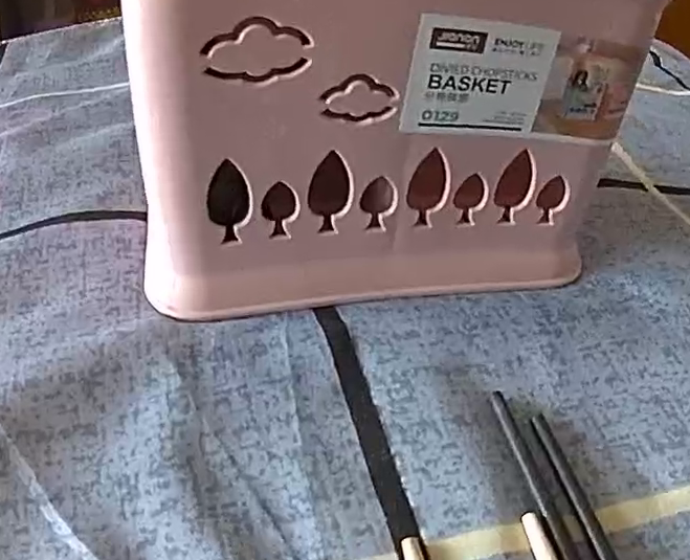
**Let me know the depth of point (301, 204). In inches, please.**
roughly 7.0 inches

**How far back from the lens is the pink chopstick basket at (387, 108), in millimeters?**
roughly 165 millimeters

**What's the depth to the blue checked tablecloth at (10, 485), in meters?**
roughly 0.135 meters

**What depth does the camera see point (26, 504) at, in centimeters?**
roughly 13.2 centimeters

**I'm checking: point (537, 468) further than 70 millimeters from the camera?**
yes

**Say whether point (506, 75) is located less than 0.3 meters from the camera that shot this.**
yes

